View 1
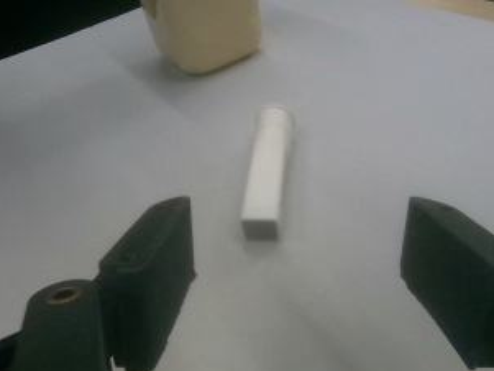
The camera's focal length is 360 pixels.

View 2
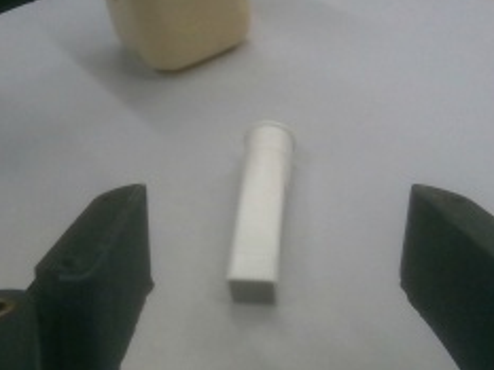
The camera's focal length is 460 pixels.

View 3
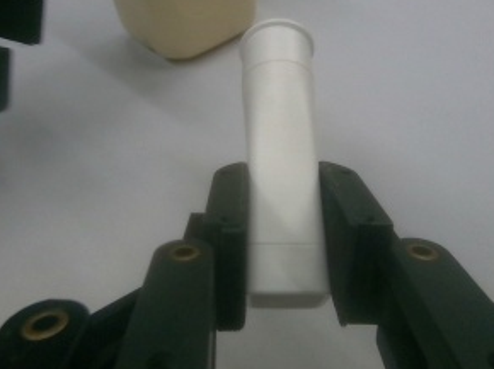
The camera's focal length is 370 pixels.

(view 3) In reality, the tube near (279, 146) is 16 mm wide.
